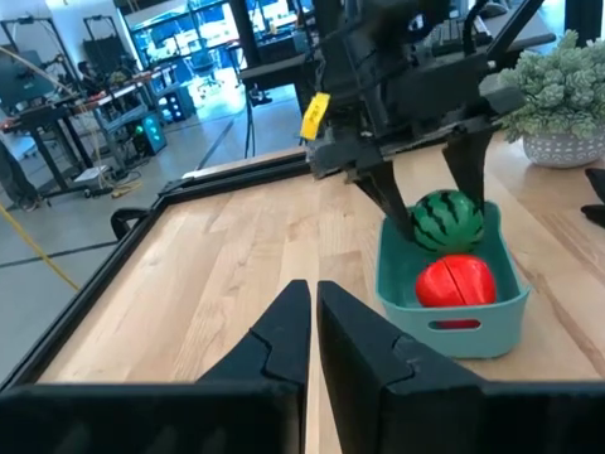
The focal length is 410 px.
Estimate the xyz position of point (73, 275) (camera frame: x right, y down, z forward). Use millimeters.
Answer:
(-1506, 319, 2584)

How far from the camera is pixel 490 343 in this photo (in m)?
0.298

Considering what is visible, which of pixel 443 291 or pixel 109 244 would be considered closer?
pixel 443 291

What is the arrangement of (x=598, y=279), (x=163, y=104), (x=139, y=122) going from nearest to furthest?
(x=598, y=279) → (x=139, y=122) → (x=163, y=104)

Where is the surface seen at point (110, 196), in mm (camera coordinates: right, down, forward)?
(-1898, -305, 3911)

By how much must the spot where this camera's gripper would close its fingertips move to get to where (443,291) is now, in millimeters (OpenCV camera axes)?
(102, 29, 204)

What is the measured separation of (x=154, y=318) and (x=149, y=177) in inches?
155.43

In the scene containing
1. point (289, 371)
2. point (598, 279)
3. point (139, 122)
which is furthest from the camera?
point (139, 122)

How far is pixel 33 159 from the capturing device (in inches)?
184.07

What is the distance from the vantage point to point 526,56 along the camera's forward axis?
508mm

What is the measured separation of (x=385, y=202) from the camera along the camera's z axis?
350mm

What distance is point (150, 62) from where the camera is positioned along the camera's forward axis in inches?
184.38

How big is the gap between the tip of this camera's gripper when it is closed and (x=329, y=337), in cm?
2.1

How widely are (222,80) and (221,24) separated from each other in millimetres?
620

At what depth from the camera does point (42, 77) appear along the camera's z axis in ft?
11.864

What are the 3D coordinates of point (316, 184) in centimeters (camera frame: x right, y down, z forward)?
(2.3, -6.9, 67.3)

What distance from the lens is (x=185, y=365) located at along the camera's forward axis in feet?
1.220

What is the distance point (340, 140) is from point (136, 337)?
0.974ft

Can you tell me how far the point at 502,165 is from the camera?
1.857ft

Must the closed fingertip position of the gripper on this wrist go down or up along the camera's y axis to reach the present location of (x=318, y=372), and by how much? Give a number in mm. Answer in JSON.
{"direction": "down", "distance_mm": 97}

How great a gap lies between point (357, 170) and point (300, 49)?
3.219 ft

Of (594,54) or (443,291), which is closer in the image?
(443,291)

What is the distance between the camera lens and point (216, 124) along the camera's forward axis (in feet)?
16.483

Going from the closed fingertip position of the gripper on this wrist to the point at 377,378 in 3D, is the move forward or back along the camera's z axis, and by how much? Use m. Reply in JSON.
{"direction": "back", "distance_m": 0.048}

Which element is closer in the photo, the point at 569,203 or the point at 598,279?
the point at 598,279

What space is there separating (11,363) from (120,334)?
195.8cm

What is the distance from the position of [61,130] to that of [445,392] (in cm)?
494.5
